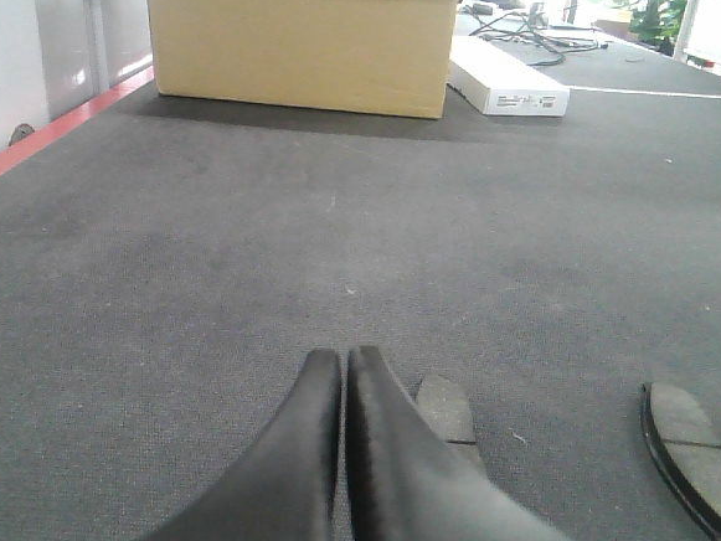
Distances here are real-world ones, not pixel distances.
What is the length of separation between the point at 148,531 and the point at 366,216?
37.4cm

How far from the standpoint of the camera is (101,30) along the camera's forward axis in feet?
3.247

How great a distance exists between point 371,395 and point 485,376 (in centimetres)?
30.4

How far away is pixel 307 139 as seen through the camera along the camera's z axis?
0.816 meters

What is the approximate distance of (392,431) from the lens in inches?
3.62

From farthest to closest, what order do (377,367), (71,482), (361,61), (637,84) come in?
(637,84)
(361,61)
(71,482)
(377,367)

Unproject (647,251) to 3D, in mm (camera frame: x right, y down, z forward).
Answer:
(262, -18, 574)

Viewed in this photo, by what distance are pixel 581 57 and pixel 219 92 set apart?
1.094 m

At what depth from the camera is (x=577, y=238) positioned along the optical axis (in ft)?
1.933

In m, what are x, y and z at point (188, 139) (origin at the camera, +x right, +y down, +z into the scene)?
(-0.222, -0.169, 0.780)

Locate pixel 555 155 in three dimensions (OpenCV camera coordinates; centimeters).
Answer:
(26.1, -15.5, 82.7)

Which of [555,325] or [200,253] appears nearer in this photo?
[555,325]

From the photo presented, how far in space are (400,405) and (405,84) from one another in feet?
2.894

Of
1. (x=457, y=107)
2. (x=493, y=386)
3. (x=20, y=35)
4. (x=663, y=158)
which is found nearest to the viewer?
(x=493, y=386)

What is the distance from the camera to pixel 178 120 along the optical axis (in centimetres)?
84.6

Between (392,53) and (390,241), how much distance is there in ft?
1.510

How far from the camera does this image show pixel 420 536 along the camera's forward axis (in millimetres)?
68

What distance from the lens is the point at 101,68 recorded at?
1001mm

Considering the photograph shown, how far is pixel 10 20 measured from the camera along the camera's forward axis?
28.85 inches

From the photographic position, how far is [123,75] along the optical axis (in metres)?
1.078

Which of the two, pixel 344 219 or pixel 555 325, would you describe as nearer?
pixel 555 325

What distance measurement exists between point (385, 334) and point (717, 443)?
0.198 meters
